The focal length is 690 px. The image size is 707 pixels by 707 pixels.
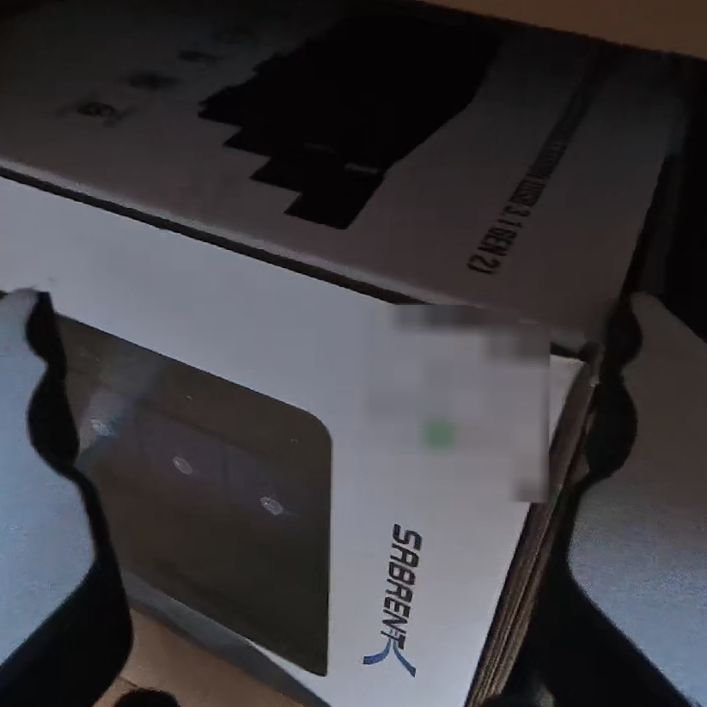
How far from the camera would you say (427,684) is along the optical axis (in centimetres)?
24.5

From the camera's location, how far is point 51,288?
0.669 ft

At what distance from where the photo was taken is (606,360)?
12.8cm

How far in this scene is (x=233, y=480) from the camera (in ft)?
0.723

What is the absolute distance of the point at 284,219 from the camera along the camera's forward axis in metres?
0.165
